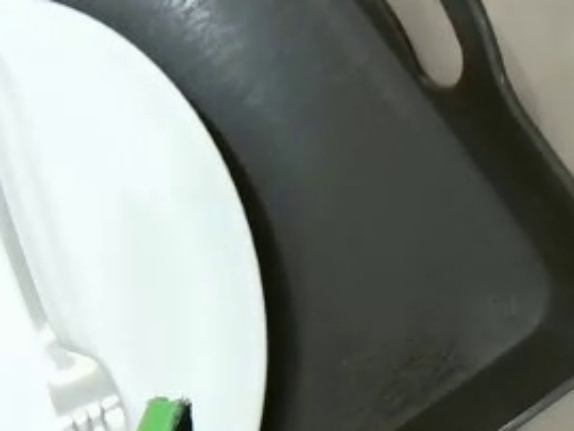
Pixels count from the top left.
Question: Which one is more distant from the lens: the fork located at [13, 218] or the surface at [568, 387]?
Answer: fork located at [13, 218]

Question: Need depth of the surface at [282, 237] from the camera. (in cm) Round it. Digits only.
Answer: 27

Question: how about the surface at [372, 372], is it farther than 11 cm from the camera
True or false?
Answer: true

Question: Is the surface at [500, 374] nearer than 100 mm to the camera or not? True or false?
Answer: false

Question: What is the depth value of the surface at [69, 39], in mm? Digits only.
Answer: 271

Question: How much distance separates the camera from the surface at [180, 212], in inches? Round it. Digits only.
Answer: 10

